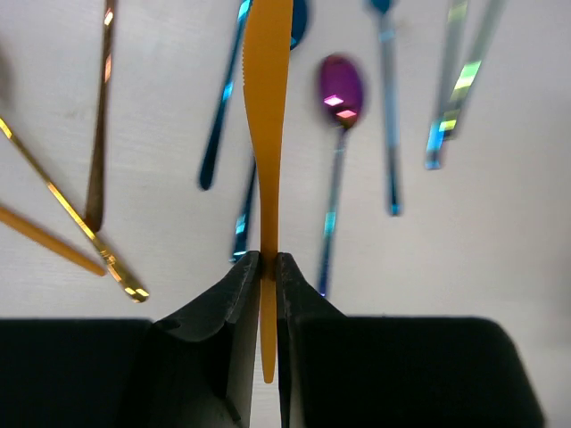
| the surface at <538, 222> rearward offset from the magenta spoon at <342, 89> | 0.109 m |
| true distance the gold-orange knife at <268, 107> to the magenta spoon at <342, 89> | 0.152 m |
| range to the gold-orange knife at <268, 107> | 0.108 m |
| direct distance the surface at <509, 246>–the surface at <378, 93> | 0.216 m |
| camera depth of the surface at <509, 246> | 0.349 m |
